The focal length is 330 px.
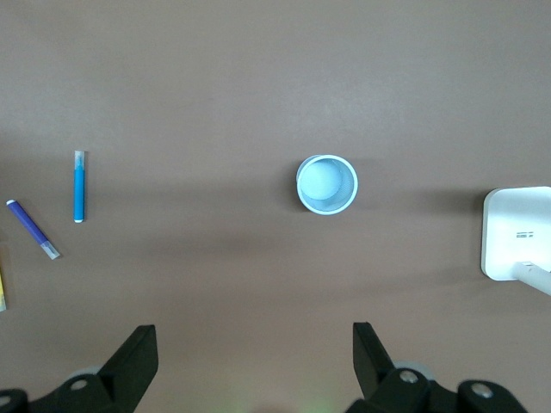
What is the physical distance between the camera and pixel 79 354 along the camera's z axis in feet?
2.221

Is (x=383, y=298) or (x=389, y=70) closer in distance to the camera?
(x=389, y=70)

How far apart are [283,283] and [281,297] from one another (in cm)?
2.8

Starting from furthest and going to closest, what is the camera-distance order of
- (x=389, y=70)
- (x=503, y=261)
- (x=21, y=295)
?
1. (x=21, y=295)
2. (x=503, y=261)
3. (x=389, y=70)

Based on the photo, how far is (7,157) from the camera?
0.601m

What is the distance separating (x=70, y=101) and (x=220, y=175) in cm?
29.2

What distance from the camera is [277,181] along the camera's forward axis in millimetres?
592

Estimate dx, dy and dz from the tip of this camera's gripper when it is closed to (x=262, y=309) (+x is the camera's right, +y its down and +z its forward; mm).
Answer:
(-19, 136, 478)

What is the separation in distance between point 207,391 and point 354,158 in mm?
550

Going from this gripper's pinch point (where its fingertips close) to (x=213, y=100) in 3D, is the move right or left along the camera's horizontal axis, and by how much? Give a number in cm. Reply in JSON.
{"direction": "left", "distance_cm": 10.0}

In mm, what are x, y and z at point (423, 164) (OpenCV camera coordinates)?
(253, -75, 578)

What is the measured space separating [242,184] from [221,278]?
18.4cm

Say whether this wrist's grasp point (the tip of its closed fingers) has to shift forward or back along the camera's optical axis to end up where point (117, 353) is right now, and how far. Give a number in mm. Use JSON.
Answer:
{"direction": "back", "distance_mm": 41}

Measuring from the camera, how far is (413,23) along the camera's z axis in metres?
0.534

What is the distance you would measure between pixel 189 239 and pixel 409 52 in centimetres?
49.9

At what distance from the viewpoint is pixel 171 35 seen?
550 mm

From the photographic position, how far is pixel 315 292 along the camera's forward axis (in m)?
0.631

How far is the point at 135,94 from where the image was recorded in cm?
57.1

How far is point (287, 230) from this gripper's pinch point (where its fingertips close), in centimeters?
44.7

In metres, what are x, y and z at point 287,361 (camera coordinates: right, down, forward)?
(0.019, 0.308, 0.662)

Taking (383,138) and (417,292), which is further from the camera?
(417,292)

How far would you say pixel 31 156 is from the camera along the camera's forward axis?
1.964ft

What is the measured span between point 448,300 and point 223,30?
2.065 feet

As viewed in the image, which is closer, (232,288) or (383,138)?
(383,138)

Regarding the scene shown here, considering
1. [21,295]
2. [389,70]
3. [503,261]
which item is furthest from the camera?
[21,295]

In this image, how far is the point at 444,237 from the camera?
0.601 meters

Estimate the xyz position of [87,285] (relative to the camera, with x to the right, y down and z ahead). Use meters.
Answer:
(-0.371, 0.151, 0.645)
